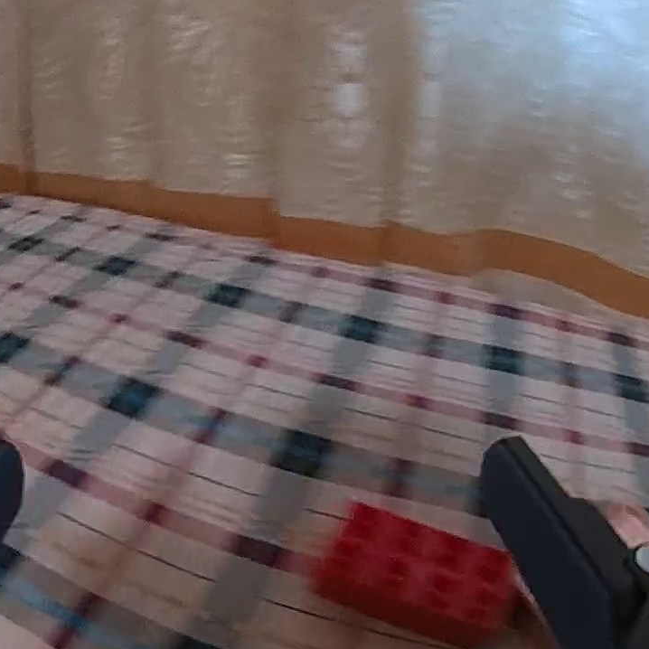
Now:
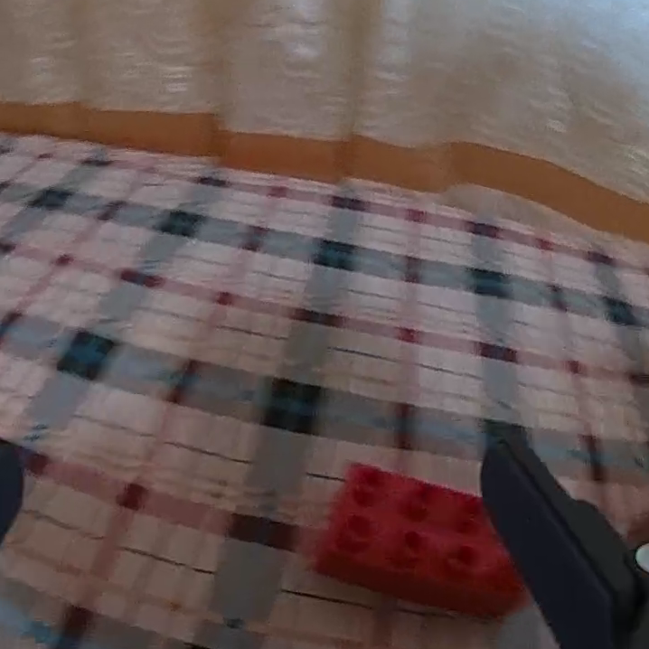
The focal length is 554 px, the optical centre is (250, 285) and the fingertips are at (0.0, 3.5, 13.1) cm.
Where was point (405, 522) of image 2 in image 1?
[392, 552]
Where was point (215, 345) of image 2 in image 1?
[244, 399]
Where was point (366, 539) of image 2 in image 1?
[355, 562]
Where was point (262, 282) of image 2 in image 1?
[293, 350]
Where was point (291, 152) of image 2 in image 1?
[336, 236]
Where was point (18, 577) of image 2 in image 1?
[48, 565]
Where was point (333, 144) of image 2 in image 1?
[374, 230]
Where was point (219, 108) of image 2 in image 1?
[272, 194]
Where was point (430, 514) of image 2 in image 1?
[417, 548]
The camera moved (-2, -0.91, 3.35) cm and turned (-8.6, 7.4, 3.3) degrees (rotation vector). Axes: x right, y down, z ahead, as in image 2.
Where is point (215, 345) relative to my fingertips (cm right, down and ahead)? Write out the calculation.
In image 1: (244, 399)
Lens distortion: small
With the camera's turn undone = (244, 399) rotated by (8.6, -7.4, -3.3) degrees = (177, 317)
Parallax in x = 177 - 215 = -38 px
Pixels from centre = 177 - 250 = -73 px
Depth = (focal length · move right - pixels from centre · move ahead) / parallax = (554 · (-2) - (-73) · 3.35) / (-38) = (-1108 - (-244.55)) / (-38) = -863.45 / (-38) = 22.7 cm
Right of the camera = (x - centre x) · depth / focal length = (215 - 250) · 22.7 / 554 = -1.4 cm
Down from the camera = (y - centre y) · depth / focal length = (345 - 285) · 22.7 / 554 = 2.5 cm
Offset = (right, down, depth) - fingertips = (-1.4, 2.5, 22.7) - (0.0, 3.5, 13.1) = (-1.4, -1.0, 9.6) cm
Between the fingers? no
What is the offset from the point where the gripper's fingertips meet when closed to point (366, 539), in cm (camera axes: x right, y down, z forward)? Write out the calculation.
In image 1: (355, 562)
Lens distortion: large, but it has little effect on this depth
With the camera's turn undone = (355, 562) rotated by (8.6, -7.4, -3.3) degrees = (290, 457)
Parallax in y = 457 - 539 = -82 px
Pixels from centre = 457 - 285 = 172 px
Depth = (focal length · move down - pixels from centre · move ahead) / parallax = (554 · (-0.91) - 172 · 3.35) / (-82) = (-504.14 - 576.2) / (-82) = -1080.34 / (-82) = 13.2 cm
Right of the camera ≈ 3.0 cm
Down from the camera ≈ 6.6 cm
Offset = (right, down, depth) - fingertips = (3.0, 6.6, 13.2) - (0.0, 3.5, 13.1) = (3.0, 3.1, 0.1) cm
Between the fingers? no
